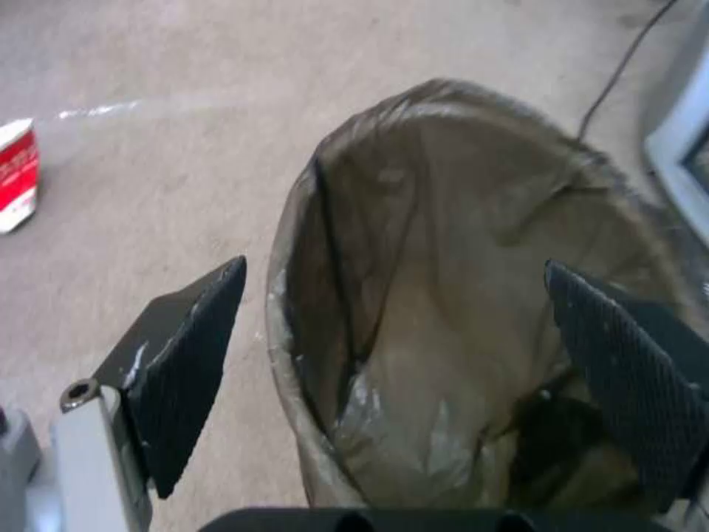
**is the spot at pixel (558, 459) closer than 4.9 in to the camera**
nope

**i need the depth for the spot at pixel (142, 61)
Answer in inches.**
27.8 in

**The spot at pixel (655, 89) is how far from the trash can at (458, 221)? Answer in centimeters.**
70.1 cm

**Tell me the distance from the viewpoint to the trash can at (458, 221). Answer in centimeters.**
32.4 cm

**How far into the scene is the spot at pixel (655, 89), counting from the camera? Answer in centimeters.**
72.9 cm

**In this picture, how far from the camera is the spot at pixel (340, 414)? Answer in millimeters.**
424 mm

